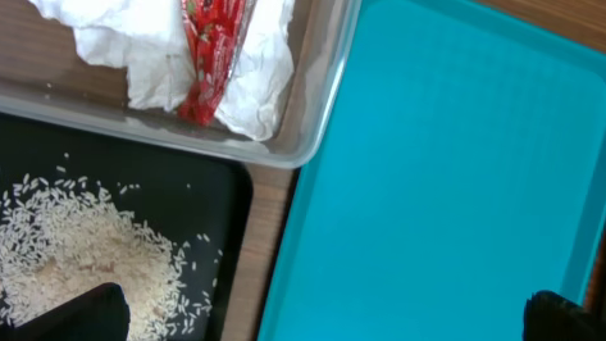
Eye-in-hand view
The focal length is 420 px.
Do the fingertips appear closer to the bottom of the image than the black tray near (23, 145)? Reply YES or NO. YES.
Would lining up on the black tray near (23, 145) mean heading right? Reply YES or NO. NO
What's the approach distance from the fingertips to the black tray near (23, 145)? Around 19.8 cm to go.
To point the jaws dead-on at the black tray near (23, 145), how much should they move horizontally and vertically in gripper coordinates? You'd move 21.7 cm to the left and 4.8 cm down.
